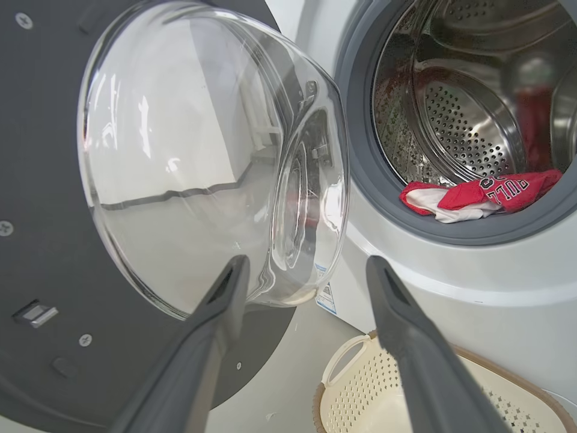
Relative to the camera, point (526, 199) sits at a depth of 0.341 meters.
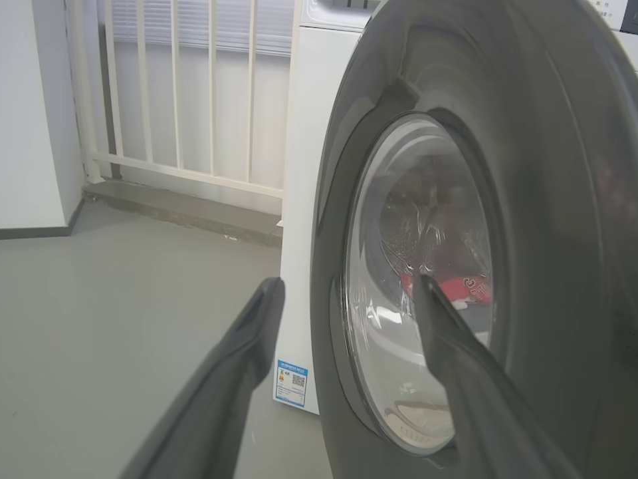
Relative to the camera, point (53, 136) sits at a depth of 1.286 meters.
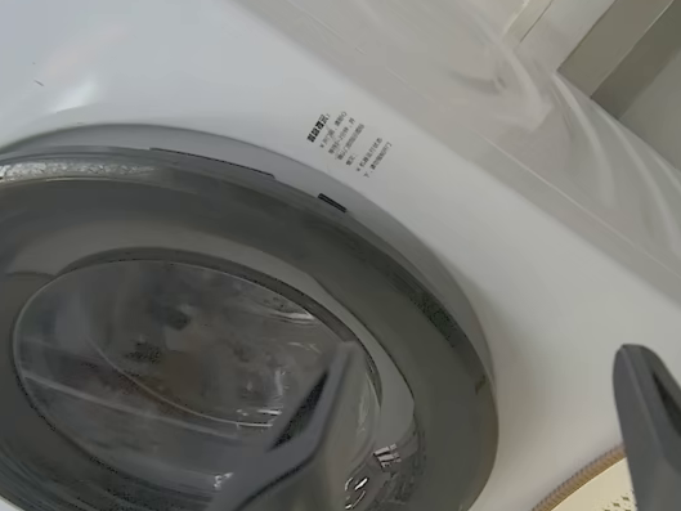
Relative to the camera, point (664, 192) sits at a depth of 0.601 meters.
